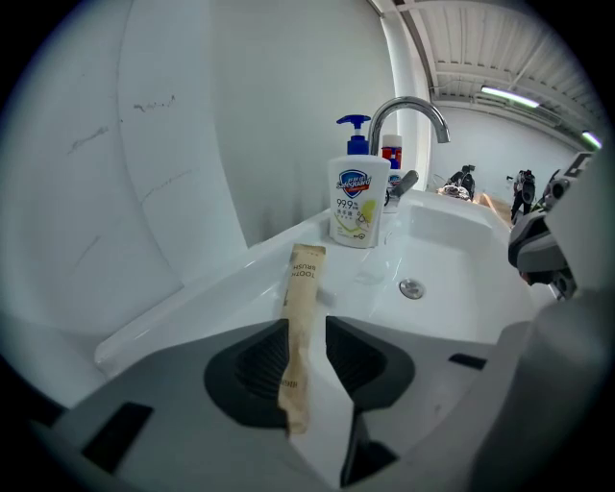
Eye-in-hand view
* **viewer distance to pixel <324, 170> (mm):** 450
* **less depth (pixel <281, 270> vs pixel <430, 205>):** pixel <281, 270>
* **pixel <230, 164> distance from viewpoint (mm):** 253
